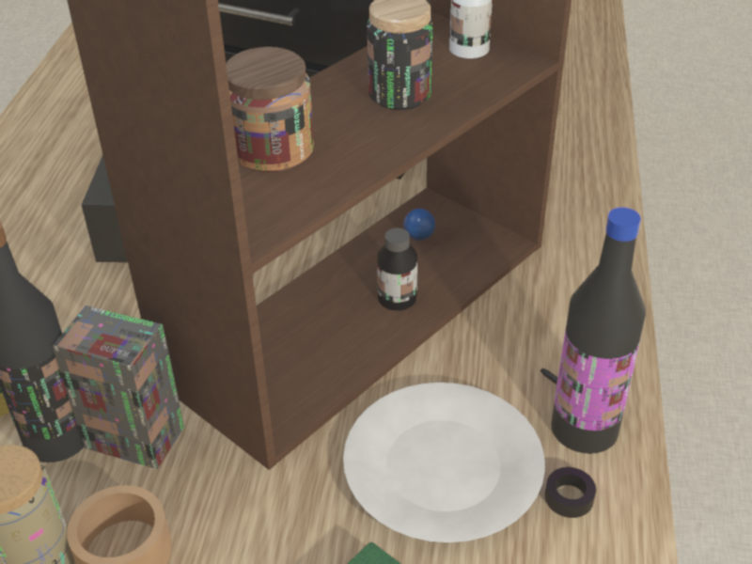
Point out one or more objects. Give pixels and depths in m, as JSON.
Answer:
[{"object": "jar", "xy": [399, 53], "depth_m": 1.060}, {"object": "bottle", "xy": [397, 271], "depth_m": 1.232}]

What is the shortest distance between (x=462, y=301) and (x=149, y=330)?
425 millimetres

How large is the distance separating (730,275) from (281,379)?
61.43 inches

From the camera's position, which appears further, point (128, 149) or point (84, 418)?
point (84, 418)

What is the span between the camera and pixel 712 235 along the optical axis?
8.301ft

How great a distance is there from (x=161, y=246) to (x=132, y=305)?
0.327m

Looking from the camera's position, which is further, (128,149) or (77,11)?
(128,149)

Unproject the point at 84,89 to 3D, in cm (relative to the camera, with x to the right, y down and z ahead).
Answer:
(-49.4, -32.6, 171.2)

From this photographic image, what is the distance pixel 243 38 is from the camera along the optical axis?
4.736 ft

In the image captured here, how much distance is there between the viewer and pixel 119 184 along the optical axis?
3.270 feet

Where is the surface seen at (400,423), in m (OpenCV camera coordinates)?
(0.028, 0.160, 1.142)

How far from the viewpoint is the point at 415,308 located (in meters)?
1.279

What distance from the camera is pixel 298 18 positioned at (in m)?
1.384

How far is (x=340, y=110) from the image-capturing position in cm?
111.5

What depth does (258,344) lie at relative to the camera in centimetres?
98.3

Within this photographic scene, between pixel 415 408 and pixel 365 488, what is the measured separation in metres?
0.127

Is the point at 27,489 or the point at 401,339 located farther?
the point at 401,339

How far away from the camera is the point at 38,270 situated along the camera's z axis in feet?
4.468
